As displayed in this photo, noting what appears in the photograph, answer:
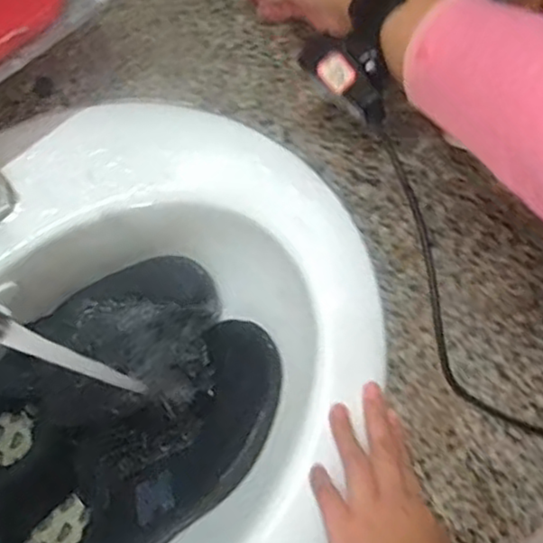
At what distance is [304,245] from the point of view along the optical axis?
56.6 cm

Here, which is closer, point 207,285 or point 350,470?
point 350,470

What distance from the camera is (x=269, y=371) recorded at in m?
0.58

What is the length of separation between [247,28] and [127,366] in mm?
319

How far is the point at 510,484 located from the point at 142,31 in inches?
18.77

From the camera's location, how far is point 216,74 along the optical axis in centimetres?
58.7

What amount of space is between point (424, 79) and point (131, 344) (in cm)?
34.0

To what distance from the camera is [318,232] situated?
56.5cm

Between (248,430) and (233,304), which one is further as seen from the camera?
(233,304)

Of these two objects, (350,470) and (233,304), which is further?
(233,304)

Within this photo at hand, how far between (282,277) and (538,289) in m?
0.20

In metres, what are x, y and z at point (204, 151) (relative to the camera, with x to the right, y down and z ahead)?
(-0.056, -0.100, 0.560)

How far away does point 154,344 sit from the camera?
0.60 m

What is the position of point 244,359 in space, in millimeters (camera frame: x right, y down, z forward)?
(-23, 73, 584)

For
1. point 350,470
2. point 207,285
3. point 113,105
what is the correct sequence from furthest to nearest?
point 207,285, point 113,105, point 350,470

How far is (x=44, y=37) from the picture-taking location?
462 mm

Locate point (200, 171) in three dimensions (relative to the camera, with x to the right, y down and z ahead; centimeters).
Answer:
(-5.9, -8.3, 55.9)

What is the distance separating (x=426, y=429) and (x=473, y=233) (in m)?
0.16

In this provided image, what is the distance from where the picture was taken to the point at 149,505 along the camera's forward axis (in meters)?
0.52

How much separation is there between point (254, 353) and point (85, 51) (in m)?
0.30

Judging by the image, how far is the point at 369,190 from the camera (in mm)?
582

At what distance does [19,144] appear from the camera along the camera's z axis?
557mm

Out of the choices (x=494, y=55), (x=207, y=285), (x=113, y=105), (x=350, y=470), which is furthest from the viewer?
(x=207, y=285)
